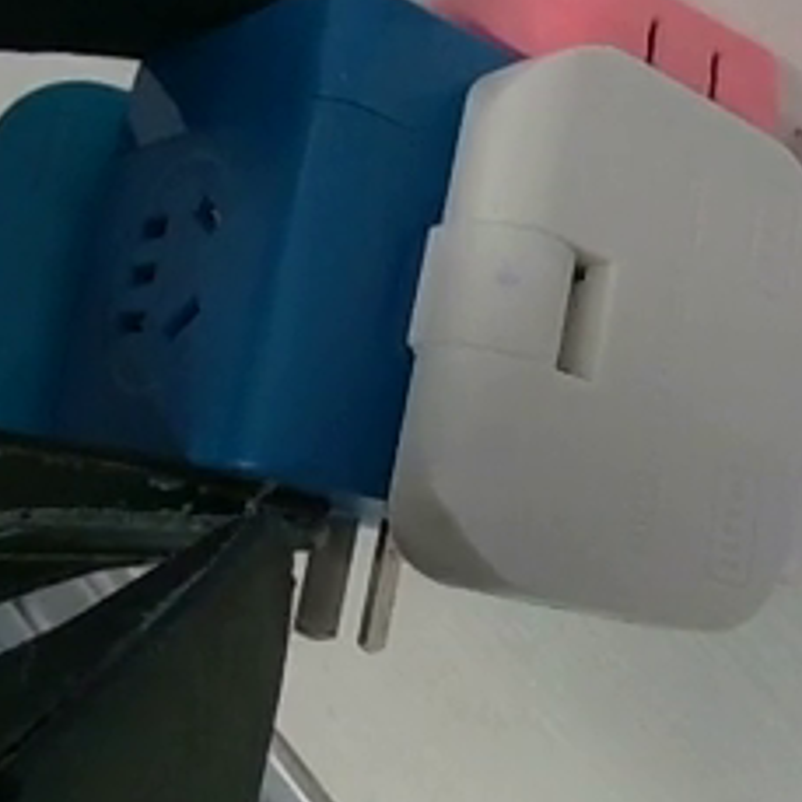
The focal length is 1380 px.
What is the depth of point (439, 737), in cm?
29.4
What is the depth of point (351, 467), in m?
0.153
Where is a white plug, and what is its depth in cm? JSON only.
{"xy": [611, 330], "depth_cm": 15.8}
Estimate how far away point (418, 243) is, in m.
0.158
